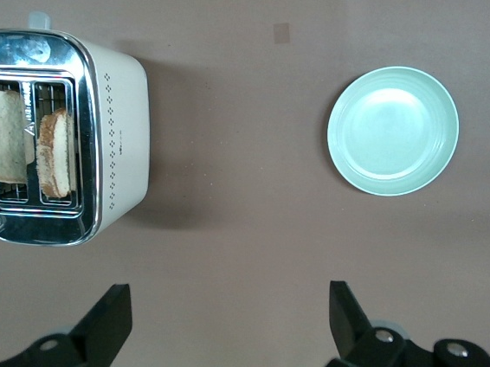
If the pale green plate seen at x=394, y=120 were knocked straight sideways toward the farther of the photo's left and right edges, which edge would it head for, right or left? left
To drag the pale green plate seen at x=394, y=120 toward the centre of the photo, which way should it be pulled, right or left? left
Which direction in the camera image, right or left, would you advise sending the gripper so it ends up farther from the toaster? right
